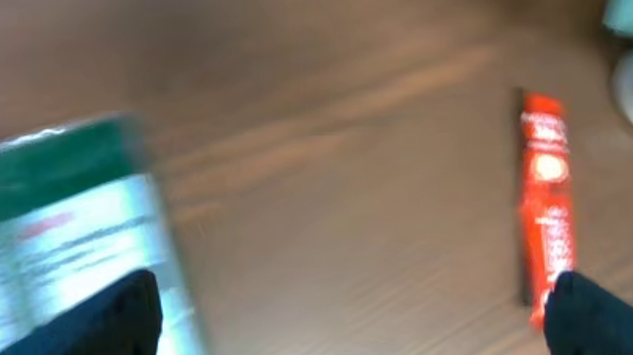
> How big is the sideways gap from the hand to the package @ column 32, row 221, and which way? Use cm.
My estimate is 17.2 cm to the left.
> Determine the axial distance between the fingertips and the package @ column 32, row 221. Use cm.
Still 15.2 cm.
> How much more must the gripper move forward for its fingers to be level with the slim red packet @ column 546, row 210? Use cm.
20.9 cm.
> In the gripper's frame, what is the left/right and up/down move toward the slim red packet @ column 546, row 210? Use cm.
The in-plane displacement from the gripper axis to the slim red packet @ column 546, row 210 amounts to 13.2 cm to the right and 13.3 cm down.
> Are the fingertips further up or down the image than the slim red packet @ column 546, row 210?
In the image, the fingertips appear further down.
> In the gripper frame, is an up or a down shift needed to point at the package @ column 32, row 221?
In the tool frame, the vertical direction toward the package @ column 32, row 221 is down.
